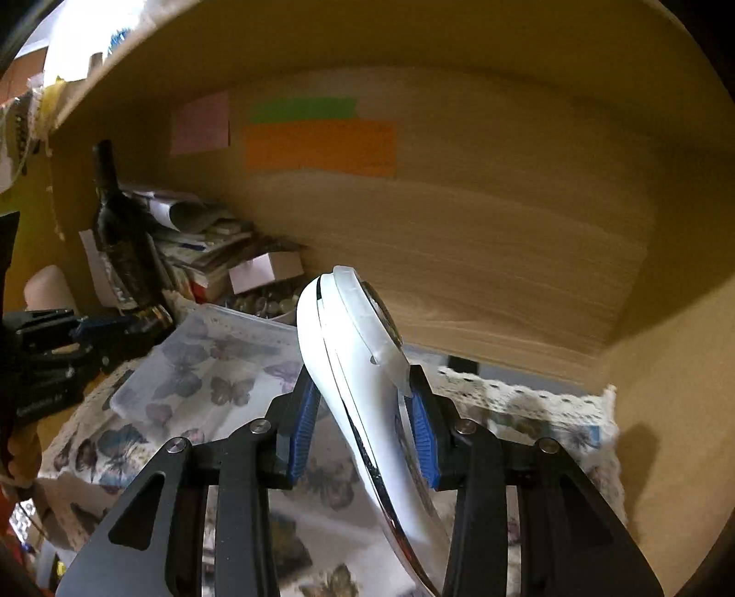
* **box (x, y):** <207, 358>
